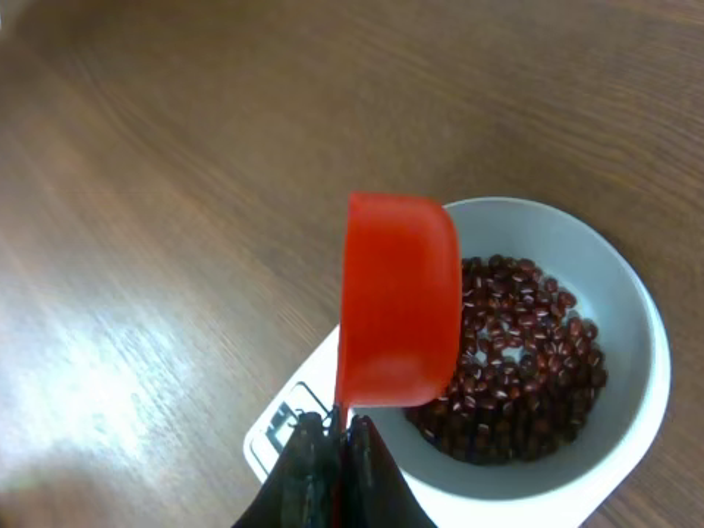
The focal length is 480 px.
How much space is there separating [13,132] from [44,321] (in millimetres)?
290

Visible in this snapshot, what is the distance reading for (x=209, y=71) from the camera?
1.495 ft

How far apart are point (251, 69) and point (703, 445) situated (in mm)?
420

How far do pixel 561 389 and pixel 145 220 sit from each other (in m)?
0.361

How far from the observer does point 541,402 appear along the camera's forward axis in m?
0.205

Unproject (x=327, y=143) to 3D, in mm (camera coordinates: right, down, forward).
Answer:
(-19, -93, 365)

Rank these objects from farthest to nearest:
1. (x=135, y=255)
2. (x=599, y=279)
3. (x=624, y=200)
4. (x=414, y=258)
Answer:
(x=135, y=255) → (x=624, y=200) → (x=599, y=279) → (x=414, y=258)

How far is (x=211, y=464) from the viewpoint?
0.314m

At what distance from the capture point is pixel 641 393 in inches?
6.63

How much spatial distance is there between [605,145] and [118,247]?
0.390m

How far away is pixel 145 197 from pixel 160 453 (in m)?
0.226

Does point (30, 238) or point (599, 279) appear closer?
point (599, 279)

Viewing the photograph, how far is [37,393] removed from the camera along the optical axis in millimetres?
405

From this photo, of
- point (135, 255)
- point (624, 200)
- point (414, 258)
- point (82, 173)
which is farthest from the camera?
point (82, 173)

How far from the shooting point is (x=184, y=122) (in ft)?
1.458

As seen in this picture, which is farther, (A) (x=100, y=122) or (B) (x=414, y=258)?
(A) (x=100, y=122)

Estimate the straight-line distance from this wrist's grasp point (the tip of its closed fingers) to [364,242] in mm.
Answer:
43

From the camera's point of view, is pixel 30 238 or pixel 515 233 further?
pixel 30 238

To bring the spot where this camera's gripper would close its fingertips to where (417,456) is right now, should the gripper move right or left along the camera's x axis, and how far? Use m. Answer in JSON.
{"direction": "right", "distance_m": 0.029}

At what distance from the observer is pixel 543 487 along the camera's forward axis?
0.170m

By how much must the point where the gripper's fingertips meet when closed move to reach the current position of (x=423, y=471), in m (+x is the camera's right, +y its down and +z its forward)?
(0.030, 0.047, 0.093)

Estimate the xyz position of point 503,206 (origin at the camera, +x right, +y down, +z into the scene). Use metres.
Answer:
(0.065, -0.025, 0.205)

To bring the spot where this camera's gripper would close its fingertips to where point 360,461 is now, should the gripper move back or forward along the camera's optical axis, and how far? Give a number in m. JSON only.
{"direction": "back", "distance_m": 0.023}

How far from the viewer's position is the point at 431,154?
1.065ft

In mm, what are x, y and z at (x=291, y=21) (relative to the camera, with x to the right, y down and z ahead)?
(-55, -221, 430)

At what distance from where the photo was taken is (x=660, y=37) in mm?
288

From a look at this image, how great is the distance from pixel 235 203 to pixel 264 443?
0.190 m
